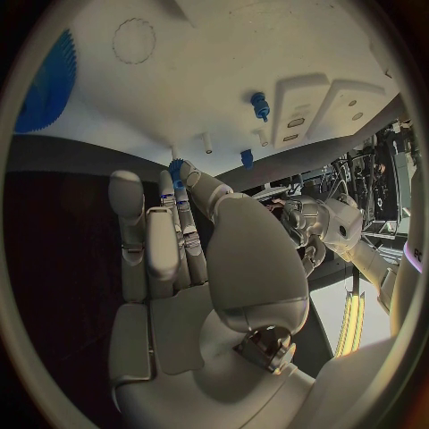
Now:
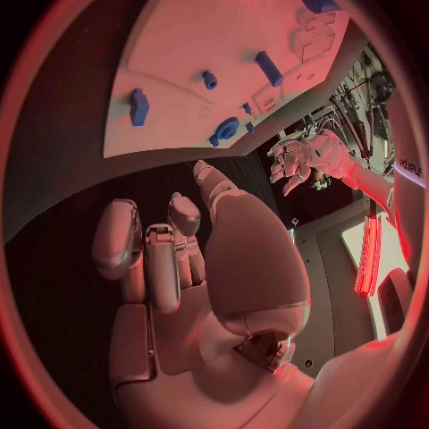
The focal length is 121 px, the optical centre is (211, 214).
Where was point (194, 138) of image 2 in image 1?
[125, 133]
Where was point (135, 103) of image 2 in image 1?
moved
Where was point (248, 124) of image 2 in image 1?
[246, 153]
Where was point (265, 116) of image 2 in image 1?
[272, 152]
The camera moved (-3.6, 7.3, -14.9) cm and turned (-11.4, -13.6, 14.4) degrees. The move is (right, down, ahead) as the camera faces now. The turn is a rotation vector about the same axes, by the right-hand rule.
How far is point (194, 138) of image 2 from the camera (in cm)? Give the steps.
Match in image 1: (125, 133)
Lens distortion: too large to triangulate
Estimated depth: about 24.0 cm
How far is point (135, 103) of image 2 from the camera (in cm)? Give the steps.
Match in image 1: it moved, so can't triangulate
Estimated depth: about 7.8 cm
